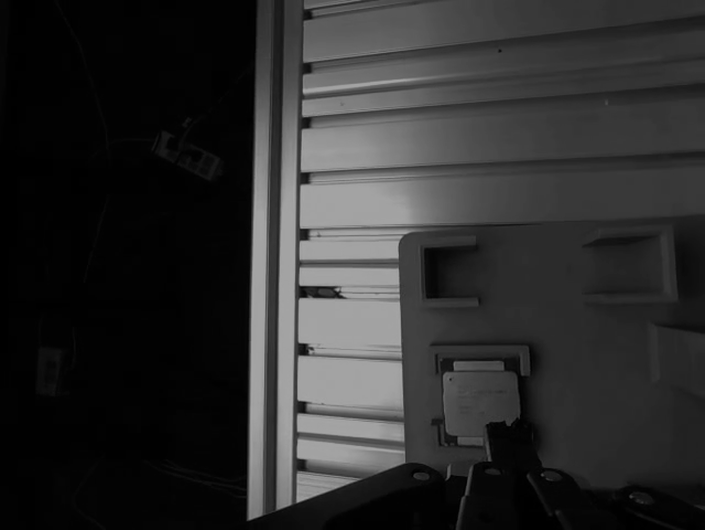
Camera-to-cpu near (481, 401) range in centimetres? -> 24.4
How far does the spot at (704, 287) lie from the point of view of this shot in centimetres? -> 22.1
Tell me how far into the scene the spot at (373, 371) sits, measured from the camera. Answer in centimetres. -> 28.0
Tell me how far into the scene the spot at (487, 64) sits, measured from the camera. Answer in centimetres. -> 26.7
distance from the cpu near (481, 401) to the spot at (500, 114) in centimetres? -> 17.0
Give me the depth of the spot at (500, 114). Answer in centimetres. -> 26.4
